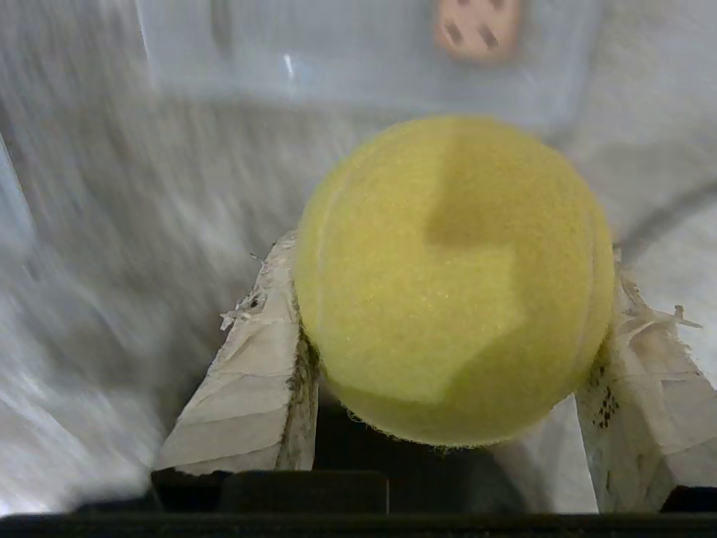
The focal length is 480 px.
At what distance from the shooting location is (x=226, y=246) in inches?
19.20

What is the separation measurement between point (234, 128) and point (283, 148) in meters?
0.04

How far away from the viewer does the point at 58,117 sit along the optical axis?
1.450ft

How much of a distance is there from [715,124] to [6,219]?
65.5cm

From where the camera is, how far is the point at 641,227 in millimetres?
406

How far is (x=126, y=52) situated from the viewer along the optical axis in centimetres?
40.1

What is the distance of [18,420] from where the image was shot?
0.71 m

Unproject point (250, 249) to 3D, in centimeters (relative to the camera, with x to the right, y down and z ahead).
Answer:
(-10.5, -1.9, 48.5)

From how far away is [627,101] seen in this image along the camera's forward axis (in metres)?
0.35

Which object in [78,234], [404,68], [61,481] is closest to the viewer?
[404,68]

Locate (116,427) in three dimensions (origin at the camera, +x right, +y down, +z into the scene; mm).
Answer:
(-326, 215, 681)

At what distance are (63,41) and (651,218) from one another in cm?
51.1

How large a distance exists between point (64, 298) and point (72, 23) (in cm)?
29.8

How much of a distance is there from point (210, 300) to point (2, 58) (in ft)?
0.88

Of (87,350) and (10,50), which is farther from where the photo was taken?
(87,350)

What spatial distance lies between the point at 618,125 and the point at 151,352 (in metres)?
0.55

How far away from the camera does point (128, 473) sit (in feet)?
2.43

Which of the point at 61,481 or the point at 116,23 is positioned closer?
the point at 116,23

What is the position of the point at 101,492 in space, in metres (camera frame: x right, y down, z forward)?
(-0.400, 0.351, 0.786)

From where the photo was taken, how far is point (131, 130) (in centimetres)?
43.7

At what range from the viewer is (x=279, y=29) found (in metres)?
0.37

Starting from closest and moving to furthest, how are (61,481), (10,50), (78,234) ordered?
1. (10,50)
2. (78,234)
3. (61,481)

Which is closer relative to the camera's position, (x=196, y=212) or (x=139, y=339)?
(x=196, y=212)
